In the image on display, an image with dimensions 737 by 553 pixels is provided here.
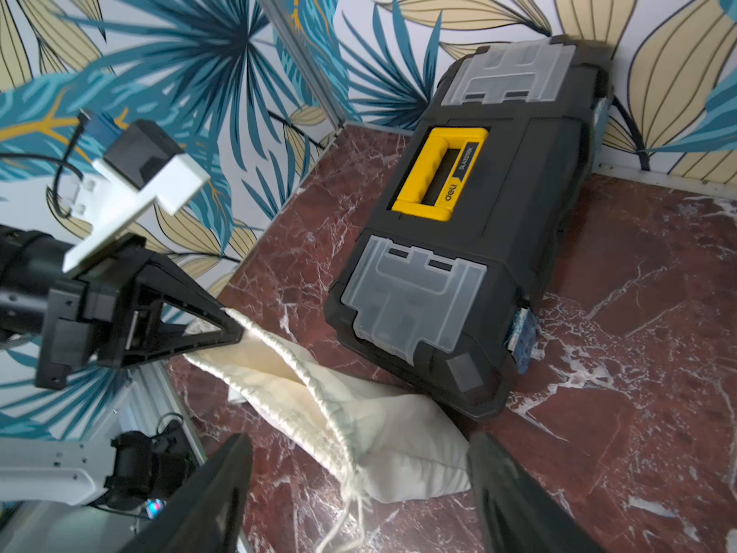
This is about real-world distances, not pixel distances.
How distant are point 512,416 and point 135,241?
43.0 cm

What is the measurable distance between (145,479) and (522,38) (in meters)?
0.785

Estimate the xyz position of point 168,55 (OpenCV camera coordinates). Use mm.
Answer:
(-368, -378, 551)

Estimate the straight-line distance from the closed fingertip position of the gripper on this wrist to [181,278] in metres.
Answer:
0.188

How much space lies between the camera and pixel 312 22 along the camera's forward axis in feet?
2.056

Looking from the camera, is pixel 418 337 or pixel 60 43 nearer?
pixel 418 337

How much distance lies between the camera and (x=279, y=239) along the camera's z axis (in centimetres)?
71.8

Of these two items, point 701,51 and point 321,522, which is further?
point 321,522

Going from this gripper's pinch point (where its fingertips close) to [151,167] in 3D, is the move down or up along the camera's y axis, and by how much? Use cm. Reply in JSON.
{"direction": "up", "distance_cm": 11.0}

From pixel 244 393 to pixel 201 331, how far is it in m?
0.064

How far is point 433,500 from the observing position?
38.4cm

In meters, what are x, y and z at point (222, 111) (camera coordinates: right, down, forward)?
(-0.315, -0.330, 0.651)

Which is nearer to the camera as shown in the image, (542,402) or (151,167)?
(151,167)

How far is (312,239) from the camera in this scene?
670 mm

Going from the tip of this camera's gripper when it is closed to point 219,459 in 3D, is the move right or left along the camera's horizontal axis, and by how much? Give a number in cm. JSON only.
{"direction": "left", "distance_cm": 3.6}

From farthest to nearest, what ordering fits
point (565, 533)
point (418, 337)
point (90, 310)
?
point (418, 337) → point (90, 310) → point (565, 533)

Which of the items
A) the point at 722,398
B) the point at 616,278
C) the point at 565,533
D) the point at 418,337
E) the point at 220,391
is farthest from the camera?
the point at 220,391

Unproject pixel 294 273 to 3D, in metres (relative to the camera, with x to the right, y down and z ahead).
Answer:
(-0.158, -0.006, 0.649)

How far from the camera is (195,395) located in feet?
2.035

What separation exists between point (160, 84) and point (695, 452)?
89.2 cm

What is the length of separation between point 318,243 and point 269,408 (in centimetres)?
49.2

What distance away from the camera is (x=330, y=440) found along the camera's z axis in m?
0.169

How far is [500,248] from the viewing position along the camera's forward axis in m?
0.287

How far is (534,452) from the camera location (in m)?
0.364

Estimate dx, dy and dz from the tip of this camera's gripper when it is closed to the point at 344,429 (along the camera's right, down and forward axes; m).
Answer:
(-0.010, 0.023, 0.063)

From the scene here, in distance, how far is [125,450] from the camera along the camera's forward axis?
0.441 m

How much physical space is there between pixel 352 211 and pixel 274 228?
215mm
